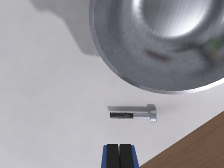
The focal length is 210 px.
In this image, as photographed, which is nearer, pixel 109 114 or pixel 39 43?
pixel 39 43

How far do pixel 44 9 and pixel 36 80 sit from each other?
0.067m

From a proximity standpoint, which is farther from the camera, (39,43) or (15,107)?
(15,107)

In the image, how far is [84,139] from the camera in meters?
0.229

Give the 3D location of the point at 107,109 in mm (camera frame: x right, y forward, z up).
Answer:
(-4, 196, -24)

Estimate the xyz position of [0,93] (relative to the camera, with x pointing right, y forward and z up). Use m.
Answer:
(-0.109, 0.203, -0.009)

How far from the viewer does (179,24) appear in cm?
13.4

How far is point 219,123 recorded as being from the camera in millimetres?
1139

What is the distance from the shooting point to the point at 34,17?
5.89 inches

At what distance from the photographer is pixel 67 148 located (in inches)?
9.63

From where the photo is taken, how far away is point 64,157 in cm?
25.8

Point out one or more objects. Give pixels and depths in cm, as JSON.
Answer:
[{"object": "bowl", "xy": [161, 42], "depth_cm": 14.3}, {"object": "bolt", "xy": [135, 115], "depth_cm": 18.5}]

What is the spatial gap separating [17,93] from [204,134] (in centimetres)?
122.0

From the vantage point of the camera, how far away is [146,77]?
14.0 cm

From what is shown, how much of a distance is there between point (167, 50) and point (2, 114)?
0.183 metres

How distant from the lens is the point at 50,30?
0.505 feet

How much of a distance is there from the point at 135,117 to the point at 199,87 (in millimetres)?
70

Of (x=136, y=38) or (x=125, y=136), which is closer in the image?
(x=136, y=38)
